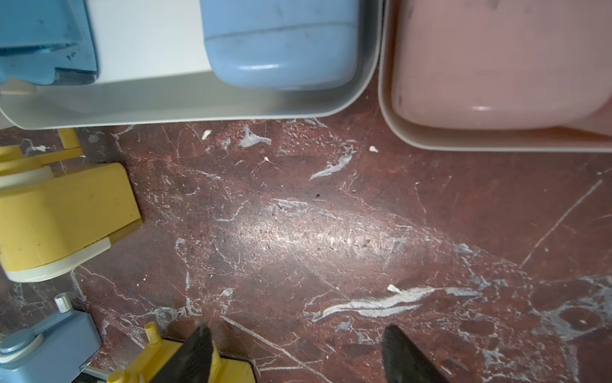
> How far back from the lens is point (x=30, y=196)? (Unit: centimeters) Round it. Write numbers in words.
Fifteen centimetres.
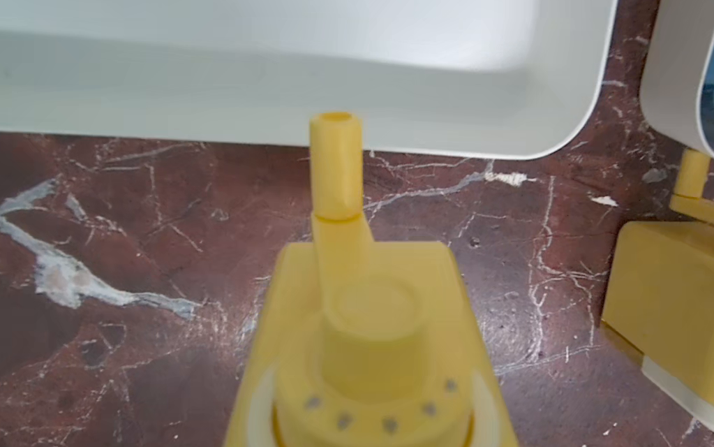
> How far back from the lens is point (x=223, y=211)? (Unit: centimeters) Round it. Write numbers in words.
Twenty centimetres.
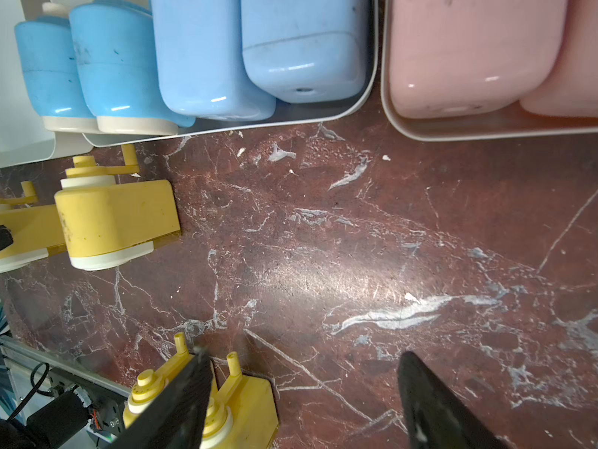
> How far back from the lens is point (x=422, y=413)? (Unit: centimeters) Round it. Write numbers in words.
Eight centimetres.
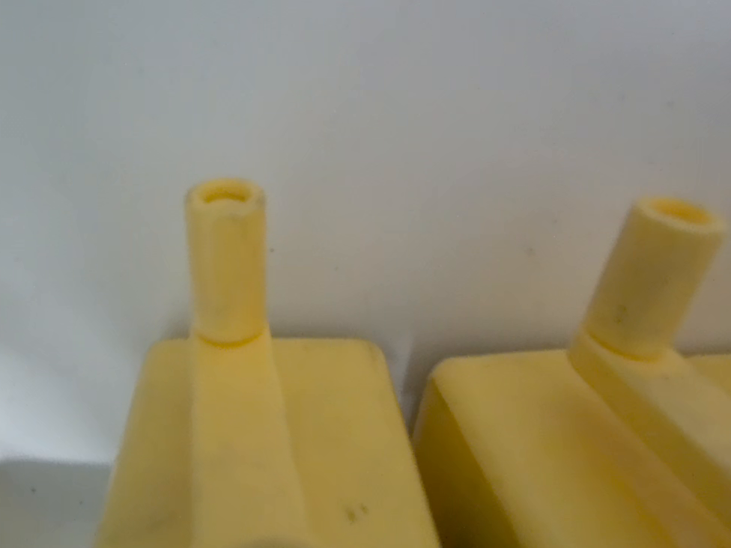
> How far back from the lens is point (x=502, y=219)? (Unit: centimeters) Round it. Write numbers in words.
Ten centimetres.
